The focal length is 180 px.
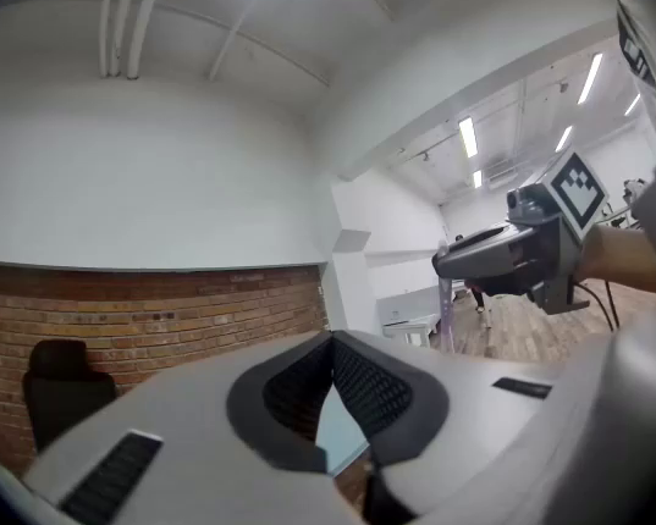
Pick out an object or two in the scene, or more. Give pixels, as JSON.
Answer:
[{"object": "brush", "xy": [445, 321]}]

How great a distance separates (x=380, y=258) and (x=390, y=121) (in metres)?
1.49

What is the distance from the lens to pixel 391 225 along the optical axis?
7.809ft

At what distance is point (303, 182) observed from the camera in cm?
147.3

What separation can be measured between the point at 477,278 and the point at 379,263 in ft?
6.76

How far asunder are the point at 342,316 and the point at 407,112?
147.0cm

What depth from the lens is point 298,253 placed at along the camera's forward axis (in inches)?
50.17

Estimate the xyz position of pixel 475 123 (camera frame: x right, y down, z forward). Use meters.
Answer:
(2.386, -2.106, 1.986)

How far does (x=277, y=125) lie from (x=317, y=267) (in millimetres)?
1398

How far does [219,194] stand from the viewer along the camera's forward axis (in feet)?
3.13

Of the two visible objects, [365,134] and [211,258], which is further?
[365,134]

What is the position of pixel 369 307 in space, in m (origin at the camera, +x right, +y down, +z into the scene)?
(0.354, 0.383, 1.556)

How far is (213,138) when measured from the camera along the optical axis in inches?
38.03

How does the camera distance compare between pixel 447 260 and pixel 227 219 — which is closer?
pixel 447 260

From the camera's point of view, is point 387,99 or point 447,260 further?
point 387,99

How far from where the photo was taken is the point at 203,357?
2.693ft

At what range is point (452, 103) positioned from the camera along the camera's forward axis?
746mm

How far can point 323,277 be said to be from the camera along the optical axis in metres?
1.45
